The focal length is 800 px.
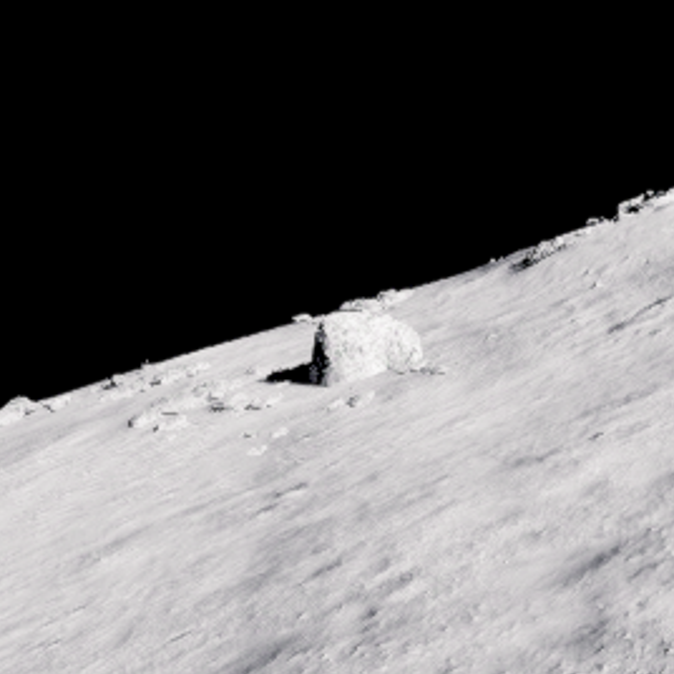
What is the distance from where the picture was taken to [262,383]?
27281mm

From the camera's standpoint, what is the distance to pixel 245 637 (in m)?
10.8

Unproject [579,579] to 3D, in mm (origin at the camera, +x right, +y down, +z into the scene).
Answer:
(2709, 2806, 9451)

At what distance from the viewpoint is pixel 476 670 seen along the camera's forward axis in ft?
27.0

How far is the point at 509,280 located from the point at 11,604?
86.7 feet

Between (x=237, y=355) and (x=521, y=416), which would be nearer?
(x=521, y=416)

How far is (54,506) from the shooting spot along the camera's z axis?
65.7 feet

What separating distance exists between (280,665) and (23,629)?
6.17 m

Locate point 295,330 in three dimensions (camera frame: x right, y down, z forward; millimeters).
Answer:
(-2185, -154, 38676)

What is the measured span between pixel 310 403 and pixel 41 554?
29.5 ft

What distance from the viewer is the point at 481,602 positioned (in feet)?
31.8

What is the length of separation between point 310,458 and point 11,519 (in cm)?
822

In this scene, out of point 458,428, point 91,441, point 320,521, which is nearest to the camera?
point 320,521

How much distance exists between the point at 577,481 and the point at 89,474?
563 inches

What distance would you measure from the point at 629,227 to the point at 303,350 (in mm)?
14710

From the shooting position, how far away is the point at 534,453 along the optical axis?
47.1 feet

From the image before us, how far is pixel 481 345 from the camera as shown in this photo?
24739 millimetres

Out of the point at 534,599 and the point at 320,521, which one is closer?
the point at 534,599

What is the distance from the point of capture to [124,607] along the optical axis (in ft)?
43.2

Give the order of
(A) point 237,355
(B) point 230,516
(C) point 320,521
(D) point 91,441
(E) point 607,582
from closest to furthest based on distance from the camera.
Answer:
(E) point 607,582 < (C) point 320,521 < (B) point 230,516 < (D) point 91,441 < (A) point 237,355

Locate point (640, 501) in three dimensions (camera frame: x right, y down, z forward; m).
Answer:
(3.94, 2.23, 11.07)

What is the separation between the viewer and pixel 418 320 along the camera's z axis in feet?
107

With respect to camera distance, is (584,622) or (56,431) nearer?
(584,622)
